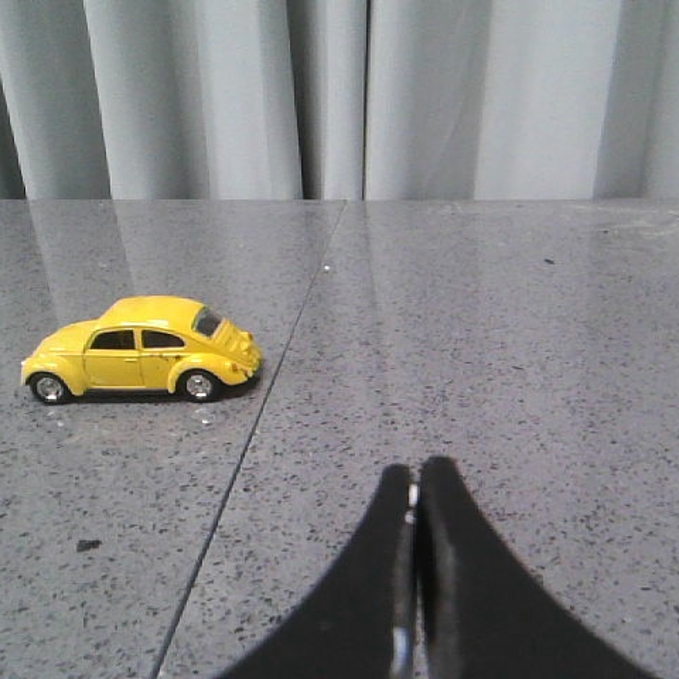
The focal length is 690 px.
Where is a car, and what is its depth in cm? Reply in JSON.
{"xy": [143, 348], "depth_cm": 31.9}
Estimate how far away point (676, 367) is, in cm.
35.6
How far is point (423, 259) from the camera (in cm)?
51.7
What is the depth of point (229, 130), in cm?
66.0
